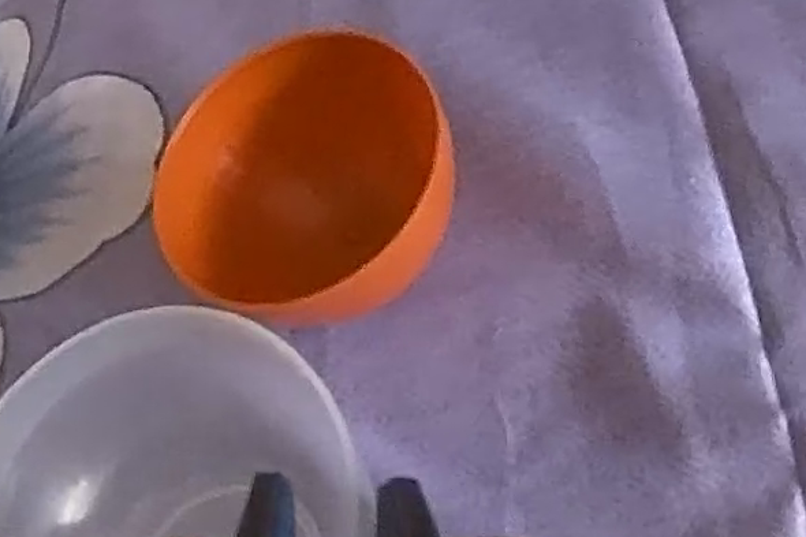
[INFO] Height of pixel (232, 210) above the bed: 0.017m
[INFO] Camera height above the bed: 0.189m
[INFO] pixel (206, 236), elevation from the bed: 0.022m
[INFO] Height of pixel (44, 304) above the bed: 0.000m
